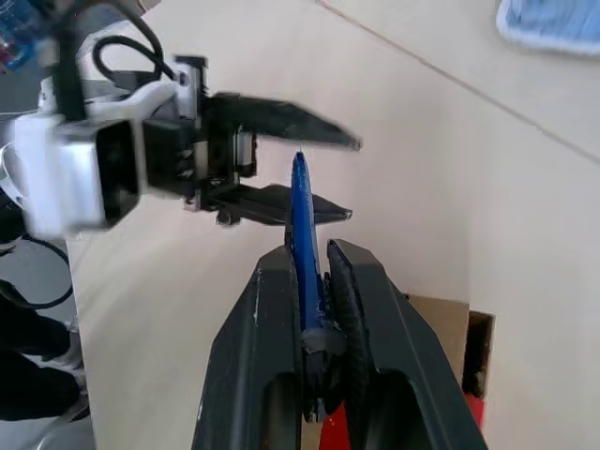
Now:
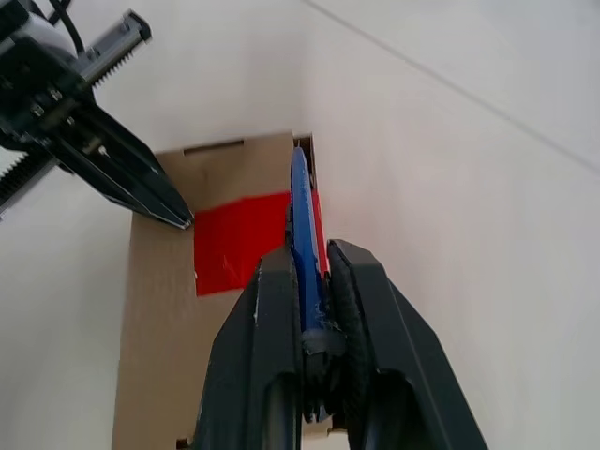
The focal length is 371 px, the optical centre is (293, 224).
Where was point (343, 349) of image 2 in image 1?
on the gripper
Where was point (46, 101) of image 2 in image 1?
moved
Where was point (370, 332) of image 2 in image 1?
on the gripper
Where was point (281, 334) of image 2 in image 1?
on the gripper
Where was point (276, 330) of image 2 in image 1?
on the gripper
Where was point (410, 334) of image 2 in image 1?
on the gripper
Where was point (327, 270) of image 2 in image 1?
on the gripper
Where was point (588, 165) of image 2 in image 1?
out of view
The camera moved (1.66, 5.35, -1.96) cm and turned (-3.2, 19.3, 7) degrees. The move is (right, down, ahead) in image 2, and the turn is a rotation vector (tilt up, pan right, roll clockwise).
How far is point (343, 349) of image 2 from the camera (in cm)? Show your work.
Match in image 1: it moves with the camera, so can't triangulate
Estimated depth ≈ 6.5 cm
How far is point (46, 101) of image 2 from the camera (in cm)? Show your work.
Match in image 1: it moved, so can't triangulate
Estimated depth ≈ 15.1 cm
